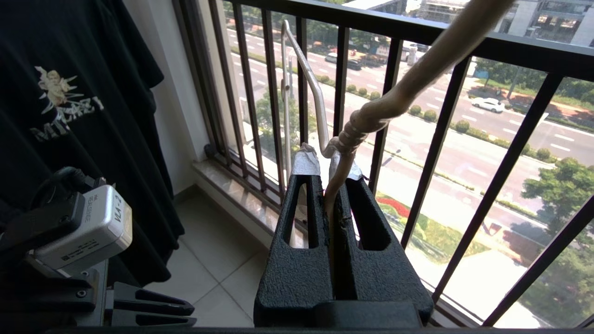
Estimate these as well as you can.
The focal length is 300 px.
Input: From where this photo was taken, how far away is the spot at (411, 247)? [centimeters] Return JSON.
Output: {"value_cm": 84.6}
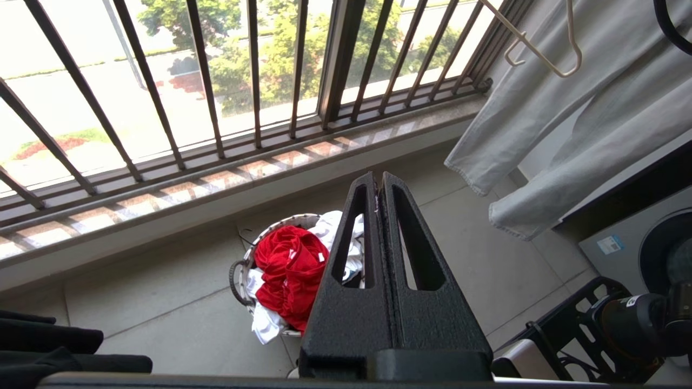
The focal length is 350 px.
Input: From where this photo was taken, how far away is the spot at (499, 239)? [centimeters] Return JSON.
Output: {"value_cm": 164.8}
